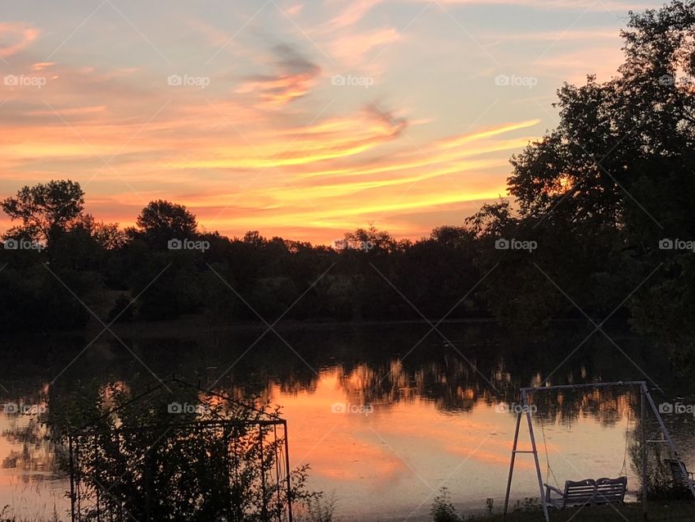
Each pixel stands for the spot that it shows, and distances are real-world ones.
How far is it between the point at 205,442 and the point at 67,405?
2800 mm

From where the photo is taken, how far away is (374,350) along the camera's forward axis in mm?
63096

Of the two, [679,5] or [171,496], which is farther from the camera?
[679,5]

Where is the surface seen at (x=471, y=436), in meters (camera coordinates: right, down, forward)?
(4.20, 5.95, 27.89)

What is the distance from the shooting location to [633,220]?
64.3 ft

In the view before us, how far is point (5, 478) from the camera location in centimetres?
2225

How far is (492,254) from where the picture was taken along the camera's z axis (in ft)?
76.5

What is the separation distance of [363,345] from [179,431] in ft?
180

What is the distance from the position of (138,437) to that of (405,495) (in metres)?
8.30

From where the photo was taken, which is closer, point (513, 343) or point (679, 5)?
point (679, 5)

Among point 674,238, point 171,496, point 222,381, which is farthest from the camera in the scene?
point 222,381

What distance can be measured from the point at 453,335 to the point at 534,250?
5486cm

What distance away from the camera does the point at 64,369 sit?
51.0 meters

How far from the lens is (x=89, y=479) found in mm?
13981

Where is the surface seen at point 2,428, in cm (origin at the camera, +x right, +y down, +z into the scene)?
(-1273, 620, 3010)

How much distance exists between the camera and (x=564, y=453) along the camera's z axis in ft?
80.8

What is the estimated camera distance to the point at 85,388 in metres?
15.8

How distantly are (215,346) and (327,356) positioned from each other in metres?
13.6

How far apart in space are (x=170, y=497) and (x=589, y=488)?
813 centimetres

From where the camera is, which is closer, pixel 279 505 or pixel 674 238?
pixel 279 505

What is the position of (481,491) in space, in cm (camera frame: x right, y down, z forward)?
(330, 566, 2022)

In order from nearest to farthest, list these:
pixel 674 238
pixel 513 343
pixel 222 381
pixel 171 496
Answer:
pixel 171 496
pixel 674 238
pixel 222 381
pixel 513 343

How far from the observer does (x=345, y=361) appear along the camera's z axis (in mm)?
54753
